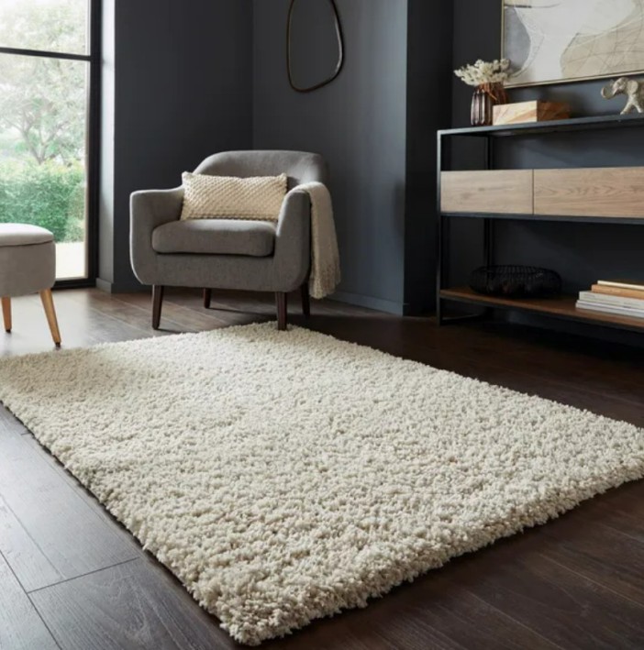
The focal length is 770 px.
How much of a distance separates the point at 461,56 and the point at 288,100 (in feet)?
3.99

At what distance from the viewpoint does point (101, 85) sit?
454cm

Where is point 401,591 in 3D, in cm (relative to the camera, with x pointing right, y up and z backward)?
(13, -43, -126)

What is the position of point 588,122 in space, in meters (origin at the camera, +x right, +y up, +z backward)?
(0.98, 0.75, -2.84)

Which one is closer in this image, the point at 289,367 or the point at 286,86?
the point at 289,367

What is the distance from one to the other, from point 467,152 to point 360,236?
707mm

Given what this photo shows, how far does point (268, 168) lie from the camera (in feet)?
12.6

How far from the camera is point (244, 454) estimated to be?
5.90ft

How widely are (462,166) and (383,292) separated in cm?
74

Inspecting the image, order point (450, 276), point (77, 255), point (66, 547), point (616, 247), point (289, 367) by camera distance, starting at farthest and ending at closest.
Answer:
point (77, 255) > point (450, 276) > point (616, 247) > point (289, 367) > point (66, 547)

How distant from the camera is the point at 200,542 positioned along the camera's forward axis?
1358 millimetres

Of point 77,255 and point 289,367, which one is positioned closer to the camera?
point 289,367

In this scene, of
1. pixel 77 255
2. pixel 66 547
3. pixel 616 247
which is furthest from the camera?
pixel 77 255

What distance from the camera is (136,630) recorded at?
114 centimetres

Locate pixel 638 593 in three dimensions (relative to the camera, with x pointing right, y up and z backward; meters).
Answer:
(0.51, -0.43, -1.25)

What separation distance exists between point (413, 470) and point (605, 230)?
1.90 metres

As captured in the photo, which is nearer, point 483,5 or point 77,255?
point 483,5

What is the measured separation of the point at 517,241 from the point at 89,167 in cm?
256

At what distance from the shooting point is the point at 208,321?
11.7 feet

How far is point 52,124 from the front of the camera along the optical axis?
14.6 feet

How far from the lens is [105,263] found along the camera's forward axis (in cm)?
458

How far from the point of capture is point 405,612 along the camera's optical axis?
1192mm

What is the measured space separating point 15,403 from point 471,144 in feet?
8.08
